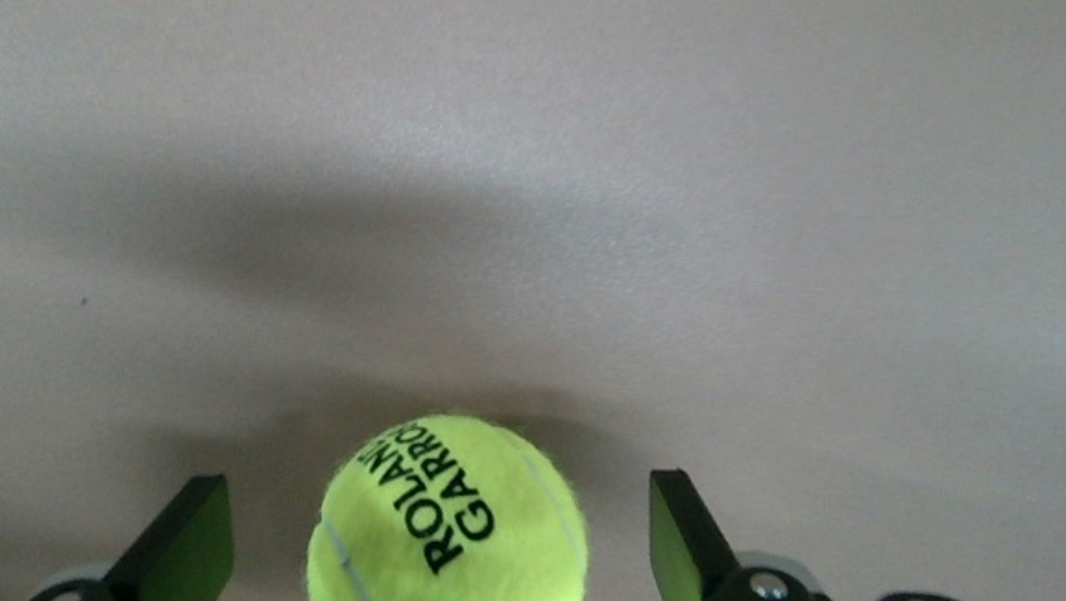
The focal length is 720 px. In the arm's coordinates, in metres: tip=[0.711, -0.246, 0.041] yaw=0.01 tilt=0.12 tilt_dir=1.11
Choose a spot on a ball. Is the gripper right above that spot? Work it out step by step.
Ball: pixel (449, 539)
Spot straight below the gripper: (441, 492)
Error right in the picture ~ 0.002 m
Error up in the picture ~ -0.004 m
Picture right, in the arm's axes = (cos(yaw), sin(yaw)) = (cos(0.01), sin(0.01)) = (1.000, 0.010)
Picture up, in the arm's axes = (-sin(yaw), cos(yaw)) = (-0.010, 1.000)
Move = error right * picture right + error up * picture up = 0.002 * (1.000, 0.010) + (-0.004) * (-0.010, 1.000) = (0.002, -0.004) m
Target = tip + move = (0.711, -0.246) + (0.002, -0.004) = (0.713, -0.250) m
Distance to move = sqrt(0.002**2 + (-0.004)**2) = 0.004 m
Lined up (within 0.02 m)? 0.004 < 0.02, so yes
